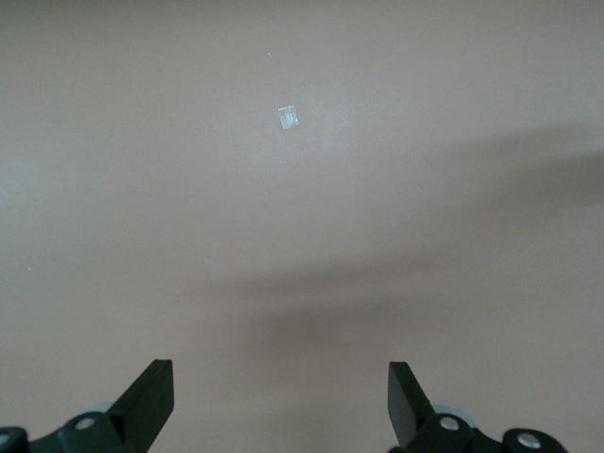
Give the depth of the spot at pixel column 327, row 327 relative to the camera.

581 mm

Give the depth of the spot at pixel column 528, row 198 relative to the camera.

538 mm

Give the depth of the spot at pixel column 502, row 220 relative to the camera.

545 mm

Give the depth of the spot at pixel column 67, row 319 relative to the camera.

599 mm

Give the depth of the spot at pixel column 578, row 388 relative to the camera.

578 mm

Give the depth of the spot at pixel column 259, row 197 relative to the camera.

555 mm

